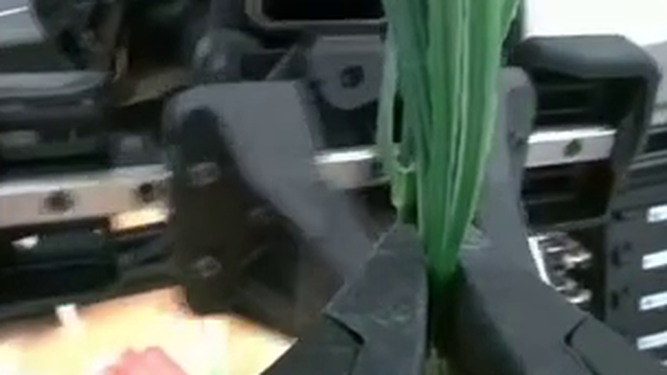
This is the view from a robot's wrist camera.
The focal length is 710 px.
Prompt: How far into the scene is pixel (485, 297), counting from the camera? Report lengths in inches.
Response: Estimated at 3.2 in.

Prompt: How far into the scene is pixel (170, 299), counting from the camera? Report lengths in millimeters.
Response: It's 528 mm away.

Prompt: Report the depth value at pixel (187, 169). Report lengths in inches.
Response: It's roughly 6.2 in from the lens.

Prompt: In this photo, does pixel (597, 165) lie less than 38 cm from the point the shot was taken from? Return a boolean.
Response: true

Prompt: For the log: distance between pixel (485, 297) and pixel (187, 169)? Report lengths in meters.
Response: My estimate is 0.092 m.

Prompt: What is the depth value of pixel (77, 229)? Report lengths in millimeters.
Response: 180 mm.

